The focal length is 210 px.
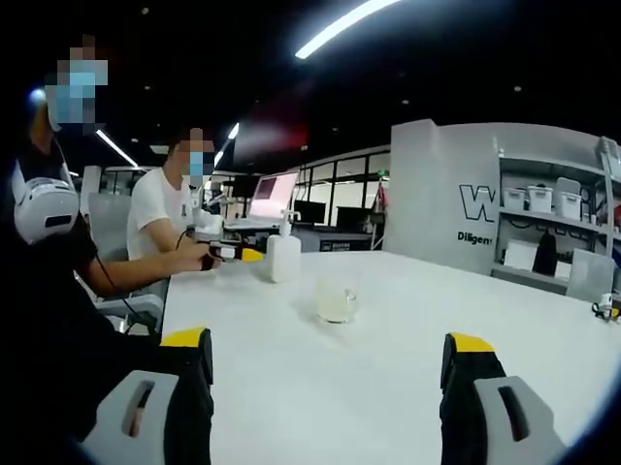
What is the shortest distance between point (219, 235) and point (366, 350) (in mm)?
415

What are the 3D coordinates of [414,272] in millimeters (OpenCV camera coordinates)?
(390, 131, 782)

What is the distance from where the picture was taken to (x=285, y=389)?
0.167m

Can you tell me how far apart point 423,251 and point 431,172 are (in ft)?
3.623

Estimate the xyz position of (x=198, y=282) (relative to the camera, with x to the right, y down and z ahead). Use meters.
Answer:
(-0.295, 0.099, 0.422)

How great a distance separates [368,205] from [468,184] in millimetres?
2011

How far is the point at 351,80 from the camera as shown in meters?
2.022

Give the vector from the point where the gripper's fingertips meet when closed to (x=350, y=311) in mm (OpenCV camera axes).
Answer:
(40, 65, 206)

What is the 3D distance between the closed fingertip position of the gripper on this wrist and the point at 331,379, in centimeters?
11.8

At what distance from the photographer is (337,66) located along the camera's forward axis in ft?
5.865

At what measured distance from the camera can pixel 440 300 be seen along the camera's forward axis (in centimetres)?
46.1

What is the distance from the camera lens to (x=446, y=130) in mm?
2172

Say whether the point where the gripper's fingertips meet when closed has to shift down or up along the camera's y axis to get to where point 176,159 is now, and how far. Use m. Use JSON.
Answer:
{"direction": "up", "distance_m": 0.406}

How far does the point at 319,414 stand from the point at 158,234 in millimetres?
765

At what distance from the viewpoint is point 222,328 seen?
26.4cm

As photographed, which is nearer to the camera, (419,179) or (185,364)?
(185,364)

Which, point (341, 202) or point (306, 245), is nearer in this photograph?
point (306, 245)

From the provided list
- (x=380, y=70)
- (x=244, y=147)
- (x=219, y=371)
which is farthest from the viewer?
(x=380, y=70)

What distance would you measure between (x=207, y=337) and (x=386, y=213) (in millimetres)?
3045

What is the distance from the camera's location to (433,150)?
2368 millimetres

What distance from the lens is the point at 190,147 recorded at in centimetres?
66.7

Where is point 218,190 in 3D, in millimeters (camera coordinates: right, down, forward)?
(-2509, -1254, 4468)

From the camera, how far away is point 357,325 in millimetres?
333

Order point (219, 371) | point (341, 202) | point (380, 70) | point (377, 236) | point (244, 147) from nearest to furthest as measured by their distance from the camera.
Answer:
point (219, 371) → point (244, 147) → point (380, 70) → point (377, 236) → point (341, 202)

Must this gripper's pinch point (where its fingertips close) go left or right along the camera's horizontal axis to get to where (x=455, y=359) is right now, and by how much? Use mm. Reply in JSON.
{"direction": "right", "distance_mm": 52}

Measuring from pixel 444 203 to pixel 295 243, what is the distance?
2.527 meters
